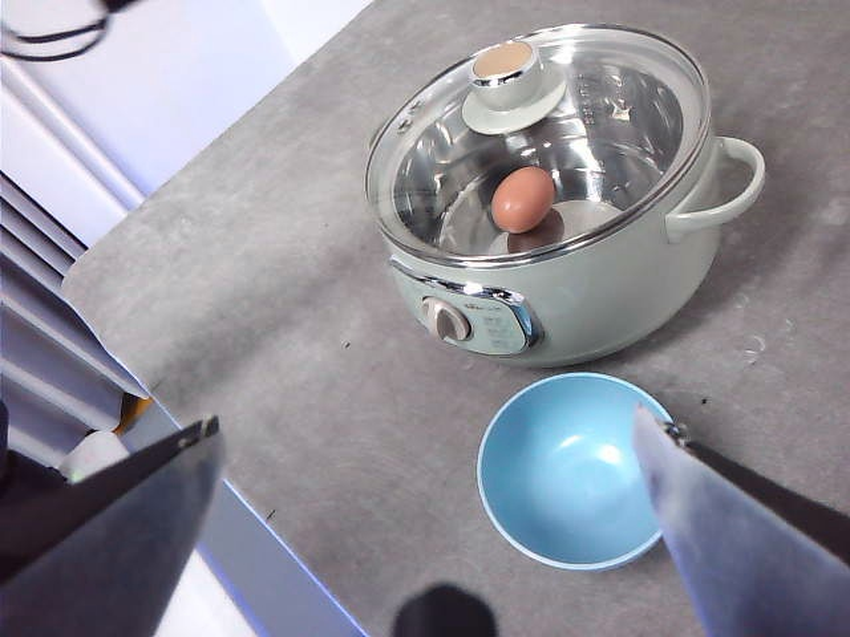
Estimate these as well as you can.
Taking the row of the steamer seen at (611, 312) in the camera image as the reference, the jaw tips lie below it.
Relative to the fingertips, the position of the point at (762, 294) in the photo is higher.
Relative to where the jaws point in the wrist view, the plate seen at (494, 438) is 0.140 meters down.
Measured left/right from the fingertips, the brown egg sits 0.068 meters right.
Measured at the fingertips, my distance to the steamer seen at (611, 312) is 0.274 meters.
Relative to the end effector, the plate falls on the right.
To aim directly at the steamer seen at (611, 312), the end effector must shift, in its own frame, down.
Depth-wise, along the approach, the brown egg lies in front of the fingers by 0.341 meters.
